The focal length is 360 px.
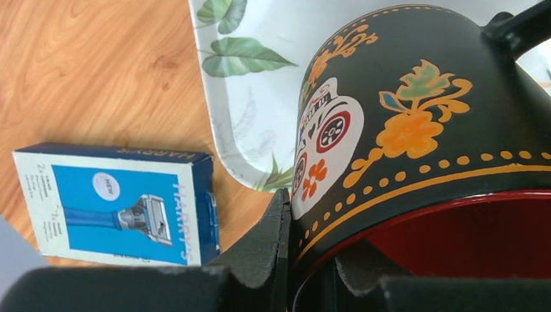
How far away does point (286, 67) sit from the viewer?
11.27 inches

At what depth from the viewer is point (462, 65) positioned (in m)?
0.104

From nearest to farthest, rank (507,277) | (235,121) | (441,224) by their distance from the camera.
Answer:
1. (507,277)
2. (441,224)
3. (235,121)

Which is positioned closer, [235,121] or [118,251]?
[235,121]

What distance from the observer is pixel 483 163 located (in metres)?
0.074

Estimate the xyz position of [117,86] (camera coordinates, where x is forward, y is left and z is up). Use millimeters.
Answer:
(346, 144, 64)

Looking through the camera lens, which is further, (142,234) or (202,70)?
(142,234)

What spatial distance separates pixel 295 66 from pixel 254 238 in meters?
0.211

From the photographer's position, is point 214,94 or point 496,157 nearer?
point 496,157

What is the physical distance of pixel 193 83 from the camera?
1.055 ft

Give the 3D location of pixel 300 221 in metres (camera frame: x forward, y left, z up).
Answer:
(0.103, -0.007, -0.019)

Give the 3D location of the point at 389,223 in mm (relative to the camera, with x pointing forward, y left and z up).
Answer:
(78, -25, -15)

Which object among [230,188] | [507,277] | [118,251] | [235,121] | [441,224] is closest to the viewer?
[507,277]

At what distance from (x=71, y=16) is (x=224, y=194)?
21.1 cm

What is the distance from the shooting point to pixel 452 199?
71 mm

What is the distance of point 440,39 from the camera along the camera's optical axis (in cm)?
11.9

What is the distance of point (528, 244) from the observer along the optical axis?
0.429 feet

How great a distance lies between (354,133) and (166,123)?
270 millimetres

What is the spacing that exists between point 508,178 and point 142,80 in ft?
1.058

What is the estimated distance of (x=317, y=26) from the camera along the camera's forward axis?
269mm

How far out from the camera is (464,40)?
4.64 inches

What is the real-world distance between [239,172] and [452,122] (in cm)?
24.3

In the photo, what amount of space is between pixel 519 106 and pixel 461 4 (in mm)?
184
